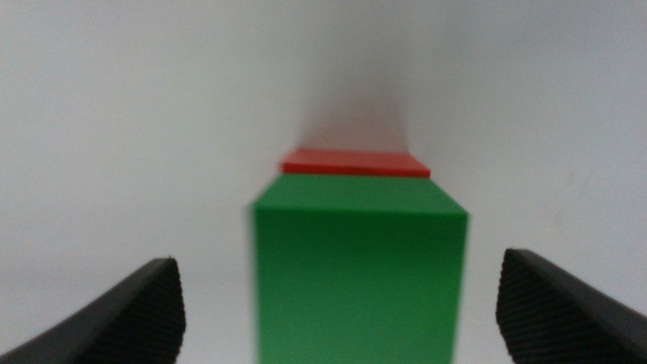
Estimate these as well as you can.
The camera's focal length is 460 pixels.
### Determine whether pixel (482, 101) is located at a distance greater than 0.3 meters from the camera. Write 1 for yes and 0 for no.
0

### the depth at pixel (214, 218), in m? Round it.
Approximately 0.21 meters.

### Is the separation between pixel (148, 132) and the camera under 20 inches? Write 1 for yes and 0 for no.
1

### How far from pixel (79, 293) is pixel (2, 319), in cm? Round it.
Approximately 4 centimeters.

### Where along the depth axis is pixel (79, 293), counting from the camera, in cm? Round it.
Approximately 22 centimeters.

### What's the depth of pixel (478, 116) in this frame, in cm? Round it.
Approximately 20 centimeters.

